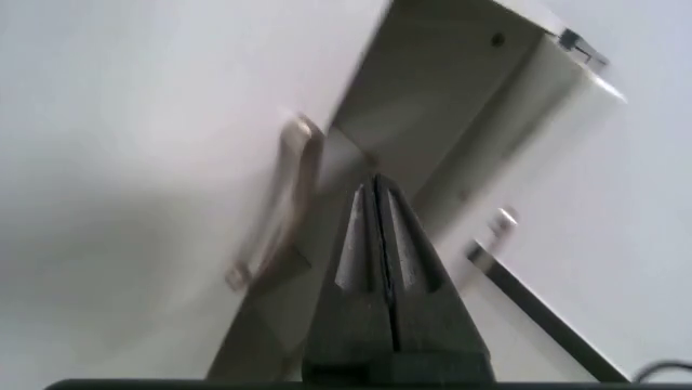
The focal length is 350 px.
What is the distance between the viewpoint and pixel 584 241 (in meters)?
0.80

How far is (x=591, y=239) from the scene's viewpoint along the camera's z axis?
791 mm

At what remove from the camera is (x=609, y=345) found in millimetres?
816

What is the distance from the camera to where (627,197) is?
73.3 cm
